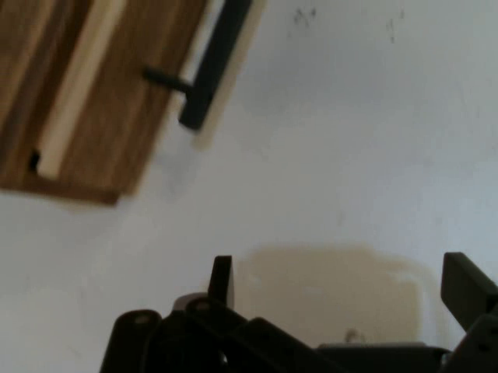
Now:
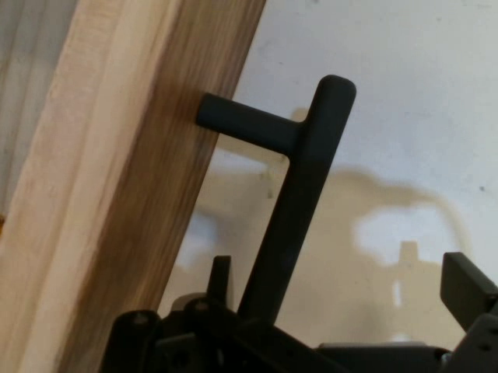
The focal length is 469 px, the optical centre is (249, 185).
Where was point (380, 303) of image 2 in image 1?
[466, 101]
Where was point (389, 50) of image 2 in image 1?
out of view
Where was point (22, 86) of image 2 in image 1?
out of view
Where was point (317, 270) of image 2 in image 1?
[422, 82]
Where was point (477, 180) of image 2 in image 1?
out of view
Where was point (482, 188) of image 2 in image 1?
out of view
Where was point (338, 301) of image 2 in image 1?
[436, 101]
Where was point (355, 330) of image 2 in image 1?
[447, 119]
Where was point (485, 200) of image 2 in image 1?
out of view
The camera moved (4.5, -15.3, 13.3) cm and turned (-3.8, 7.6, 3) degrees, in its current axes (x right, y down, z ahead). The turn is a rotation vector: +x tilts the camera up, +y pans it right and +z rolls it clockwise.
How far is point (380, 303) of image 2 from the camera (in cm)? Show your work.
In image 1: (466, 101)
Lens distortion: small
Without the rotation = (466, 101) rotated by (3.8, -7.6, -3) degrees = (392, 64)
Disparity in y = 64 − 303 = -239 px
Pixels from centre = 64 − 185 = -121 px
Depth = (focal length × move down − pixels from centre × move ahead) ÷ disparity = (469 × (-15.3) − (-121) × 13.3) ÷ (-239) = (-7175.7 − (-1609.3)) ÷ (-239) = -5566.4 ÷ (-239) = 23.3 cm
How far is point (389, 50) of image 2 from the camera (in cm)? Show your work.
In image 1: out of view, so can't triangulate
Depth ≈ 24.1 cm
